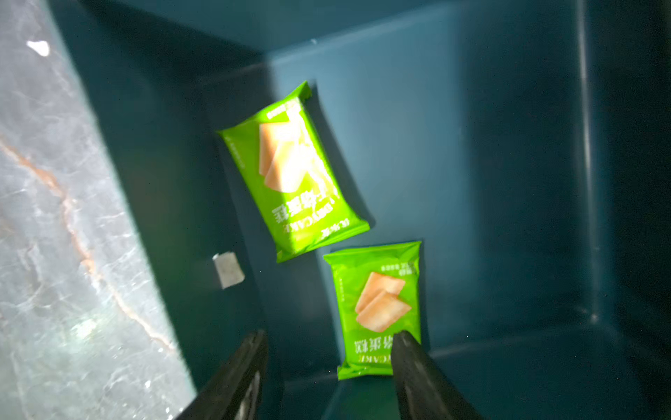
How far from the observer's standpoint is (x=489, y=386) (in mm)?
121

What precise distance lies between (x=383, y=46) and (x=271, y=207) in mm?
94

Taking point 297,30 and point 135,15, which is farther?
point 297,30

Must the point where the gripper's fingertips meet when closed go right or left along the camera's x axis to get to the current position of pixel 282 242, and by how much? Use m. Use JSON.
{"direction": "left", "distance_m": 0.025}

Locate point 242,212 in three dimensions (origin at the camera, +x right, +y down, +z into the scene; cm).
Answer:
(-5.0, 0.2, 13.5)

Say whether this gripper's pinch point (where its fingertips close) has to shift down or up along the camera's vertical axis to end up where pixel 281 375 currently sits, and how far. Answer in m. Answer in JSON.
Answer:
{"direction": "down", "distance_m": 0.047}

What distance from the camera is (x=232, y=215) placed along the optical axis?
5.09 inches

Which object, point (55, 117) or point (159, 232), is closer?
point (159, 232)

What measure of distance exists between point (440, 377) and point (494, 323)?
0.10m

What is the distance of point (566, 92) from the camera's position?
118mm

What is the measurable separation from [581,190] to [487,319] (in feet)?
0.27

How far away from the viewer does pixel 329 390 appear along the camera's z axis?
142mm

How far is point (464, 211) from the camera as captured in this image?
131 millimetres

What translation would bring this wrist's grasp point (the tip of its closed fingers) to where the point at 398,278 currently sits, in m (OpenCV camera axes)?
(0.036, -0.017, 0.028)

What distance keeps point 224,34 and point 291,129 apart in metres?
0.04

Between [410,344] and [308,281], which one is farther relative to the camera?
[308,281]

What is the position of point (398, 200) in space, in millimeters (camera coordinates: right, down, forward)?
(39, -4, 131)

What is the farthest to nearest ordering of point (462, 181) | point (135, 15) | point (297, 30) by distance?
point (462, 181) > point (297, 30) > point (135, 15)

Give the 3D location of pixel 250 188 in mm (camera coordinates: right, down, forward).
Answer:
(-40, -10, 119)

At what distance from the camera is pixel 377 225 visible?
134mm

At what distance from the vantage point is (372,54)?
0.387 feet

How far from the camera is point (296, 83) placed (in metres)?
0.12

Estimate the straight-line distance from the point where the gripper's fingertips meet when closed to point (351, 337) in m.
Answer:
0.04

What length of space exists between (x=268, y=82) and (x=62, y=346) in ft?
0.67

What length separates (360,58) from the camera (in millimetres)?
118

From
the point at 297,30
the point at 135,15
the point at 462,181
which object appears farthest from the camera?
the point at 462,181
